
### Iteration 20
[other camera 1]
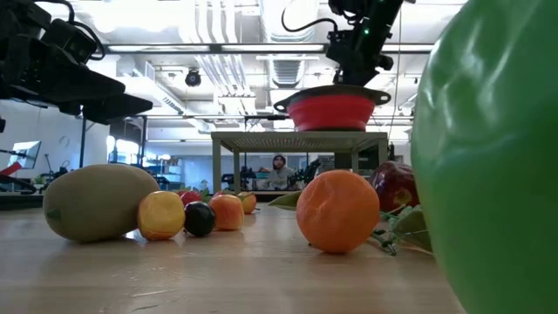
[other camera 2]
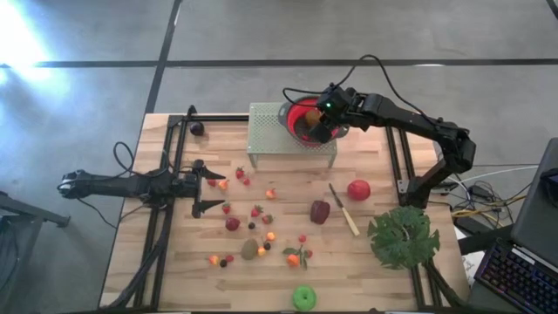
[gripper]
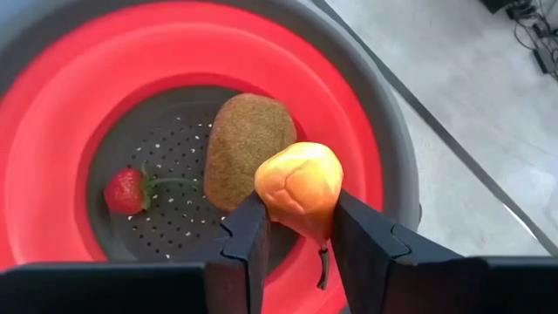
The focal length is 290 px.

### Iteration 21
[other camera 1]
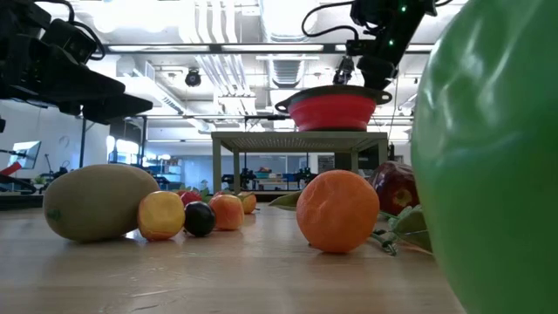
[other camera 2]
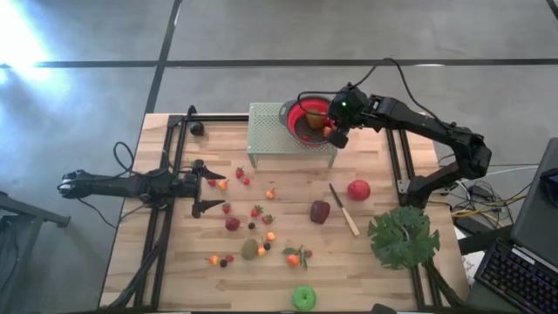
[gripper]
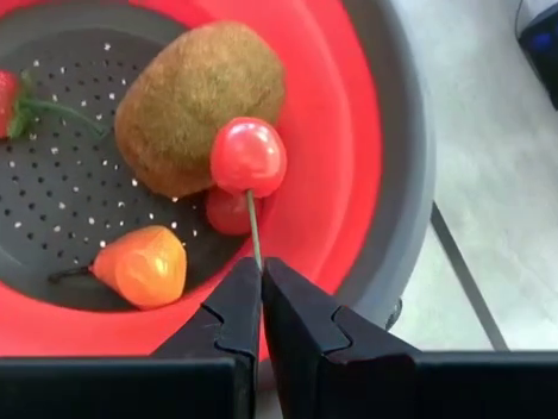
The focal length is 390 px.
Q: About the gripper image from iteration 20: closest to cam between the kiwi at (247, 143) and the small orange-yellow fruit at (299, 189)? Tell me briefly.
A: Going with the small orange-yellow fruit.
